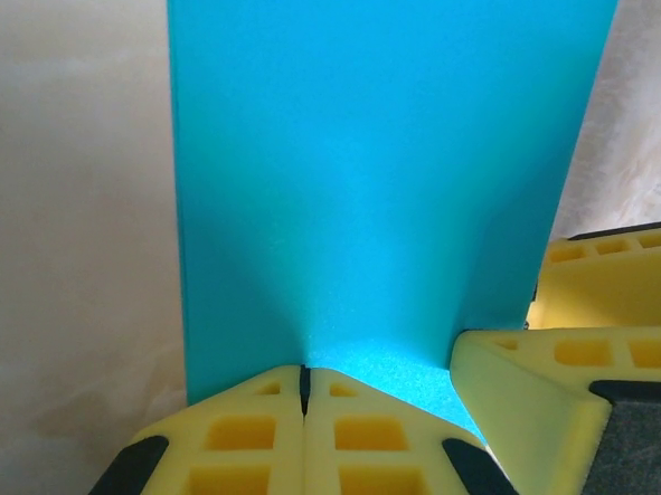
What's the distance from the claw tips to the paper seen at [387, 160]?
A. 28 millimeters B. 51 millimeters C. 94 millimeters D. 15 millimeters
B. 51 millimeters
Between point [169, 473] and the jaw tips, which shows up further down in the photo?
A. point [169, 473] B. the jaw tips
A. point [169, 473]
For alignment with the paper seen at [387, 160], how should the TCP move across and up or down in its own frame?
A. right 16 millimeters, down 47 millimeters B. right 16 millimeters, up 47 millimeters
B. right 16 millimeters, up 47 millimeters
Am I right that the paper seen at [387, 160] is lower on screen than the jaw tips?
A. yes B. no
B. no
